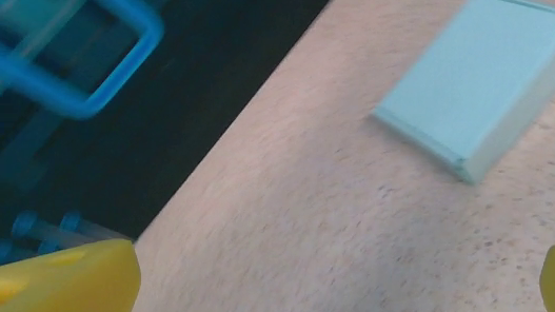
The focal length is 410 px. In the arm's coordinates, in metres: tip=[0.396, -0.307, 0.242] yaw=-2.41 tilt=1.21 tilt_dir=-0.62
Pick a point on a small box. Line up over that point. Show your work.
Small box: at (491, 72)
Spot straight below the gripper: below the picture
Error right in the picture ≈ 0.034 m
Error up in the picture ≈ 0.198 m
Picture right, in the arm's axes = (cos(yaw), sin(yaw)) = (cos(-2.41), sin(-2.41)) = (-0.744, -0.668)
Picture up, in the arm's axes = (-sin(yaw), cos(yaw)) = (0.668, -0.744)
Move = error right * picture right + error up * picture up = 0.034 * (-0.744, -0.668) + 0.198 * (0.668, -0.744) = (0.107, -0.170) m
New position = tip + move = (0.396, -0.307) + (0.107, -0.170) = (0.503, -0.477) m
Distance to move = sqrt(0.107^2 + (-0.170)^2) = 0.201 m
Lined up before the move (within 0.02 m)? 0.201 >= 0.02, so no
